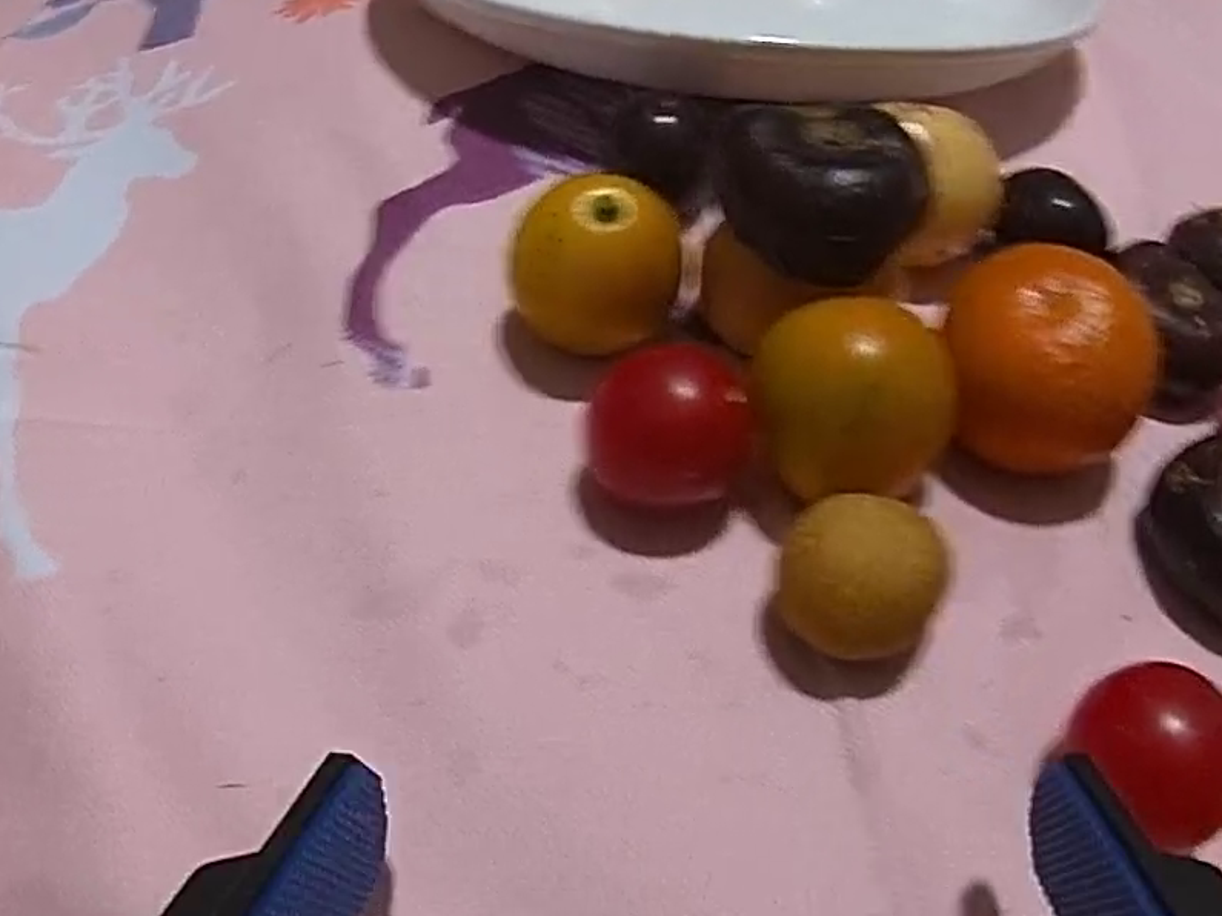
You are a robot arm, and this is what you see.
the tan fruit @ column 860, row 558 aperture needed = 26 mm.
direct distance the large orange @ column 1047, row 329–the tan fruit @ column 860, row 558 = 59 mm.
